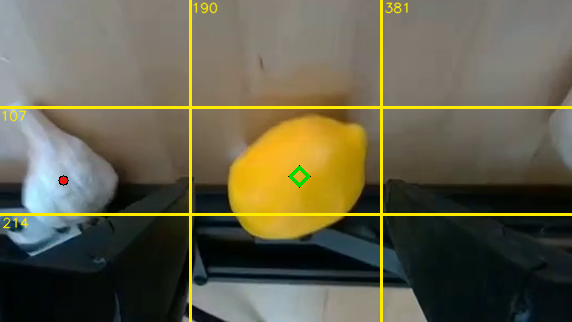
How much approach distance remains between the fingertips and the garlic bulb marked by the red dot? ~5.4 centimetres
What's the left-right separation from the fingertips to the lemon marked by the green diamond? right 1.0 centimetres
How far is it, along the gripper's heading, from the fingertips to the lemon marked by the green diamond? ~2.6 centimetres
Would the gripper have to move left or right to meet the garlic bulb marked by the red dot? left
